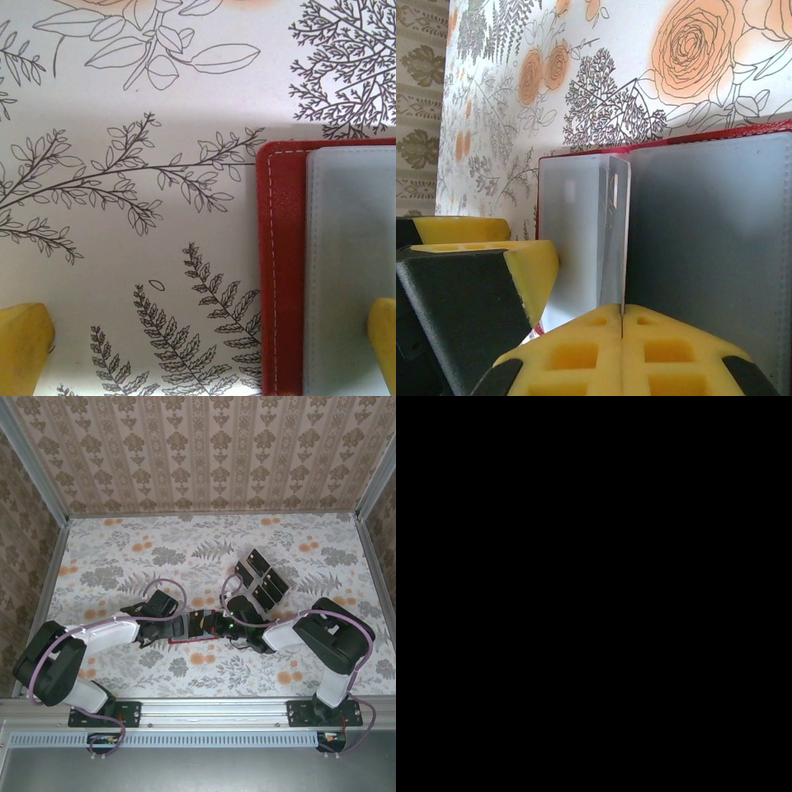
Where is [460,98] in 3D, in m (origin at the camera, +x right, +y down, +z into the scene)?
(-0.166, -0.124, 0.414)

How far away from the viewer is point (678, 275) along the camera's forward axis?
9.8 cm

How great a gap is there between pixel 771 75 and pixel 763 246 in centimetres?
4.8

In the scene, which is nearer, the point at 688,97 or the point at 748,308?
the point at 748,308

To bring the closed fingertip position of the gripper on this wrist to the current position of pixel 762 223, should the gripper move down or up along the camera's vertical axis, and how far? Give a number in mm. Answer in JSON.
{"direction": "up", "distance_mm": 29}

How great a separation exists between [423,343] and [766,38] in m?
0.15

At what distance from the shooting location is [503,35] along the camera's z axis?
0.28 m

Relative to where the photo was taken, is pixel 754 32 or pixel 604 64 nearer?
pixel 754 32

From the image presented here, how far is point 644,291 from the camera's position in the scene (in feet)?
0.37

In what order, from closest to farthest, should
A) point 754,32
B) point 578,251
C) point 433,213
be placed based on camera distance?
point 754,32 < point 578,251 < point 433,213

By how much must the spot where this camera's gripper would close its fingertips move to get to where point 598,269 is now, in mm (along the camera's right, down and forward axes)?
(-6, -5, 42)

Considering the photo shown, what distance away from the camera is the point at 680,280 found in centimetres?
9.8

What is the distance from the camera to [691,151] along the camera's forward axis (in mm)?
94

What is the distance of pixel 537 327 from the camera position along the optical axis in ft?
0.65

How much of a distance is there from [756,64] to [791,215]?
0.05 meters

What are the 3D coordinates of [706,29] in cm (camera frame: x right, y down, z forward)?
(3.8, -5.7, 10.5)

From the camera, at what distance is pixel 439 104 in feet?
1.93

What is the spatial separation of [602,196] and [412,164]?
1.811 feet

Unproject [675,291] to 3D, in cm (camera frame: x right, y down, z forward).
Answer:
(2.6, 2.9, 10.0)

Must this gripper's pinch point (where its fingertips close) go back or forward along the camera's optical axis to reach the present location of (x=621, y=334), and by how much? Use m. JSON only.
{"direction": "back", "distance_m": 0.021}

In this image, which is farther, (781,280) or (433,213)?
(433,213)

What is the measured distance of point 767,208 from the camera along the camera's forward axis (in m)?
0.07

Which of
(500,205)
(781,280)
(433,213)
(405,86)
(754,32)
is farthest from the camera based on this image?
(433,213)

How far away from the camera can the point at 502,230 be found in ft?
0.81

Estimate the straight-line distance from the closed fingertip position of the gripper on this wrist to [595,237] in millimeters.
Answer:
48

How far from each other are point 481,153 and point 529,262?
0.22 meters

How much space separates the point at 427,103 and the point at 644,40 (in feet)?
1.81
